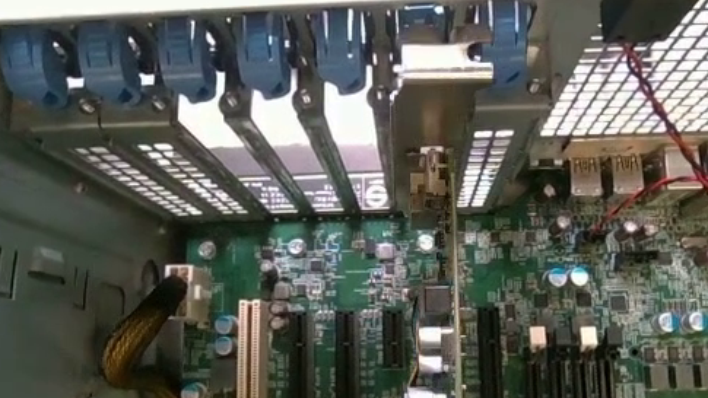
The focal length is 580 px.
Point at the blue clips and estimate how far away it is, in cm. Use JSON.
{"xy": [183, 54], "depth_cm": 14.4}
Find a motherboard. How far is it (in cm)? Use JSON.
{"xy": [650, 280], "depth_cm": 25.0}
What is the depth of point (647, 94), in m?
0.147
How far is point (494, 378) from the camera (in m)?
0.244
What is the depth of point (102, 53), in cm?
14.3
